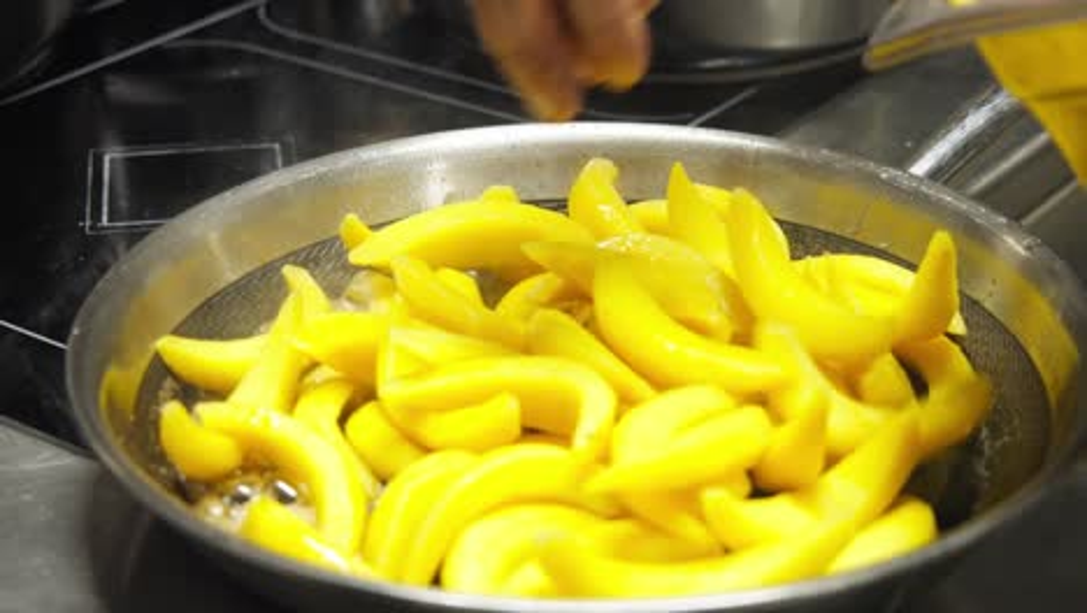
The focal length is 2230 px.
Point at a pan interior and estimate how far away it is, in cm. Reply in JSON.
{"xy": [934, 481], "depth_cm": 57.7}
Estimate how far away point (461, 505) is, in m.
0.53
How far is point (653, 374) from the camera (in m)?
0.56
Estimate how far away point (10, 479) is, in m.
0.62
